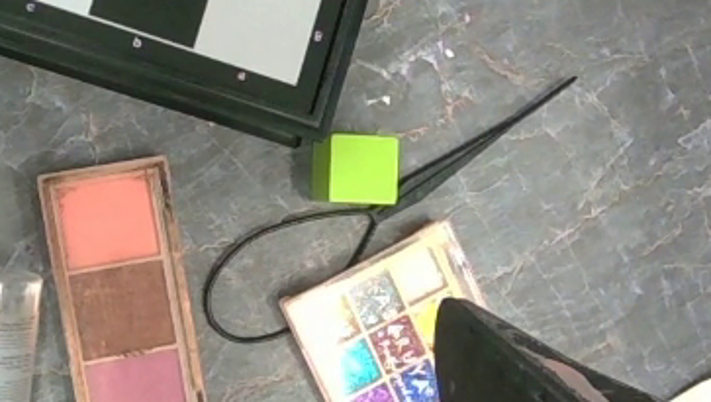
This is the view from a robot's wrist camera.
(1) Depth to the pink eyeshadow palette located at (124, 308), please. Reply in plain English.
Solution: It's roughly 29.6 centimeters from the lens.
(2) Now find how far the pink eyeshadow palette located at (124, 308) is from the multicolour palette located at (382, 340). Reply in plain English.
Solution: The distance is about 9.8 centimeters.
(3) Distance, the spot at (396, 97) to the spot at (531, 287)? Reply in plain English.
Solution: approx 9.3 centimeters
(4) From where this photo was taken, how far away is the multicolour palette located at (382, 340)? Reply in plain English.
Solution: The multicolour palette located at (382, 340) sits about 32.7 centimeters away.
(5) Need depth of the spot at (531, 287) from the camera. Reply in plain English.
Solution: Roughly 35.4 centimeters.
